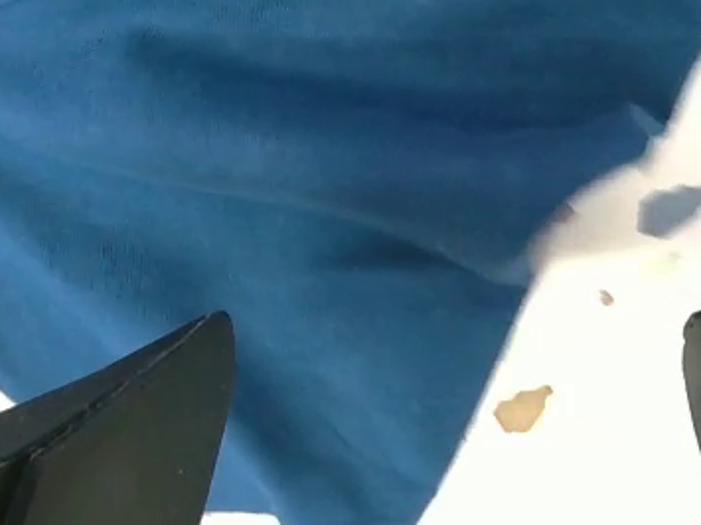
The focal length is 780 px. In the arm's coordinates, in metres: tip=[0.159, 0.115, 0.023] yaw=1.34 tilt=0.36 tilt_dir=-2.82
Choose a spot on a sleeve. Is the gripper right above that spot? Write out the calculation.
Sleeve: pixel (271, 149)
Spot straight below the gripper: (470, 290)
Offset right in the image ~ -0.037 m
Offset up in the image ~ 0.032 m
Image right, in the arm's axes = (cos(yaw), sin(yaw)) = (cos(1.34), sin(1.34)) = (0.229, 0.973)
Image up, in the arm's axes = (-sin(yaw), cos(yaw)) = (-0.973, 0.229)
Move = offset right * image right + offset up * image up = -0.037 * (0.229, 0.973) + 0.032 * (-0.973, 0.229) = (-0.040, -0.029) m
Target = tip + move = (0.159, 0.115) + (-0.040, -0.029) = (0.119, 0.086) m
Length of the move = sqrt((-0.040)**2 + (-0.029)**2) = 0.049 m
Lined up (within 0.02 m)? 0.049 >= 0.02, so no
